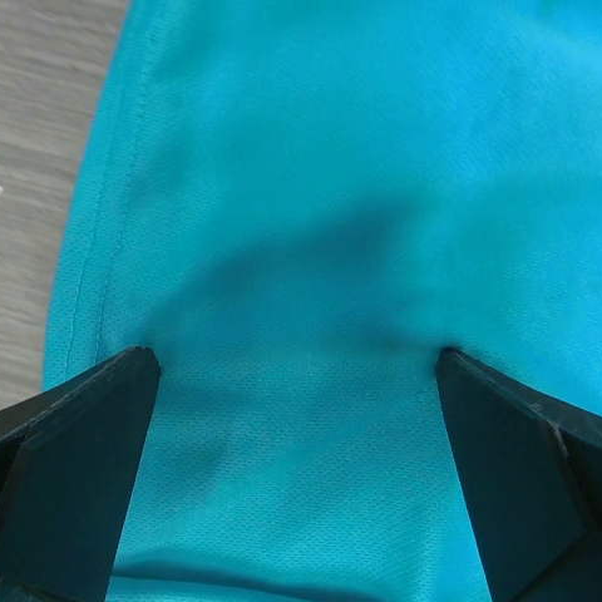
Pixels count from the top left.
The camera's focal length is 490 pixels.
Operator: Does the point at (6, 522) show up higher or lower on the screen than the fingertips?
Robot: lower
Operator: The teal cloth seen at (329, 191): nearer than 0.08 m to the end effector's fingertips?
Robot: yes
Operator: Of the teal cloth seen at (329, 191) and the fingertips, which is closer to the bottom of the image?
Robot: the fingertips
